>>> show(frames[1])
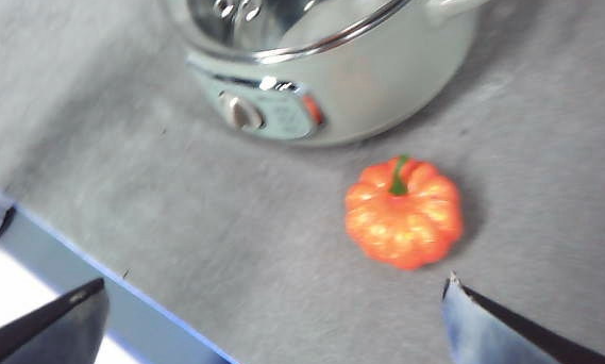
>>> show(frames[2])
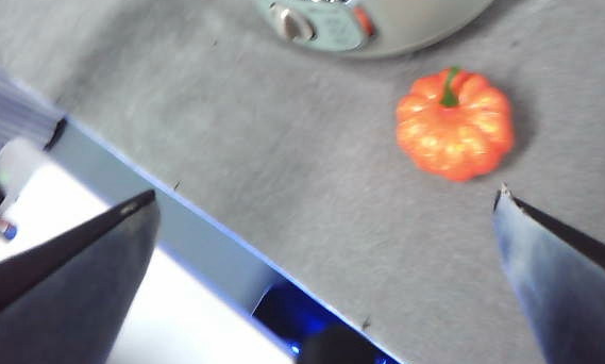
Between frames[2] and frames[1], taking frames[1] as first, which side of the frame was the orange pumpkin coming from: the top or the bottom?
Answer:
The bottom.
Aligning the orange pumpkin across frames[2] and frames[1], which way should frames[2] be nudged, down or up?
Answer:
Down.
